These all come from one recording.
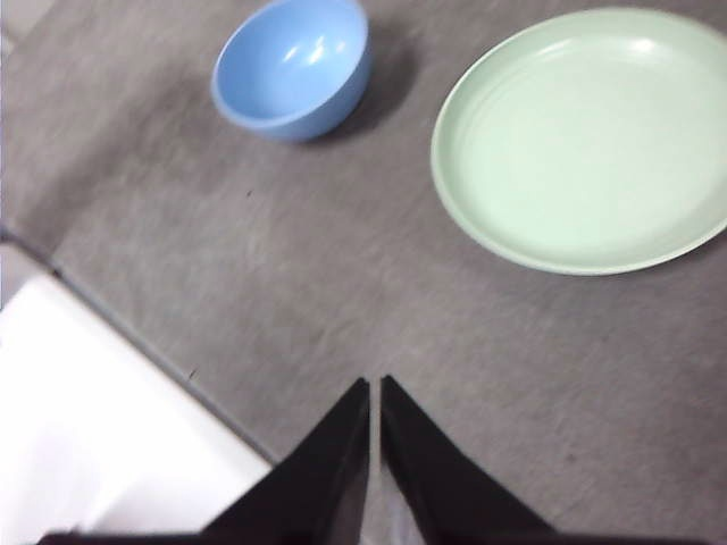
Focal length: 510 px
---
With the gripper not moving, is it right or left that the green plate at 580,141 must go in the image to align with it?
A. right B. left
B
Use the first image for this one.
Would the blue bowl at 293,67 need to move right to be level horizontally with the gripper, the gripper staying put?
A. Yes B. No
A
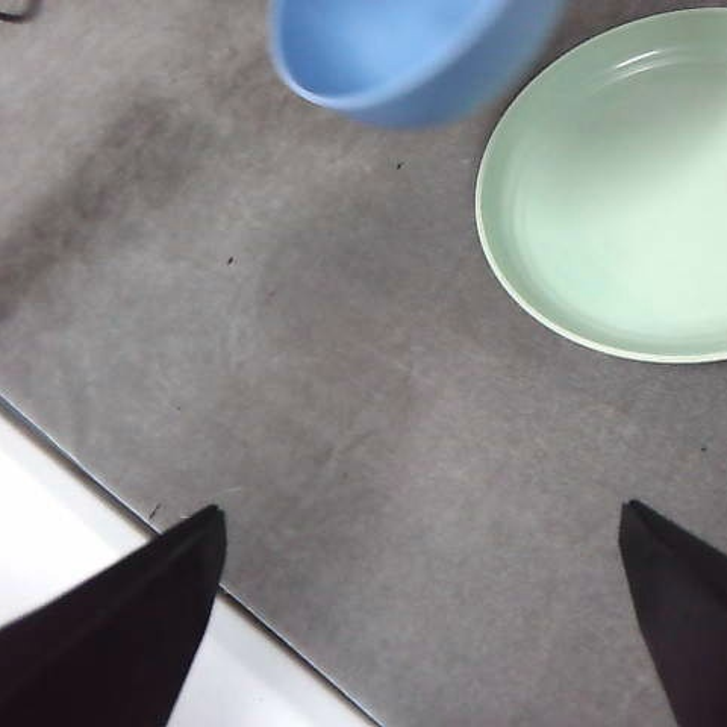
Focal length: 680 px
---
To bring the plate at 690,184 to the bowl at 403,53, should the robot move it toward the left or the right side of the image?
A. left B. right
A
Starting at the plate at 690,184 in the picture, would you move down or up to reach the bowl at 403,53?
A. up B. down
A
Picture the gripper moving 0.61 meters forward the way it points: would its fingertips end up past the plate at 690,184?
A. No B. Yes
B
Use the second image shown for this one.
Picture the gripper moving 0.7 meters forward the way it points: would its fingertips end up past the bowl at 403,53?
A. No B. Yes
B
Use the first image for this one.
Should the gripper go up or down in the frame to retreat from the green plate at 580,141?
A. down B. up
A
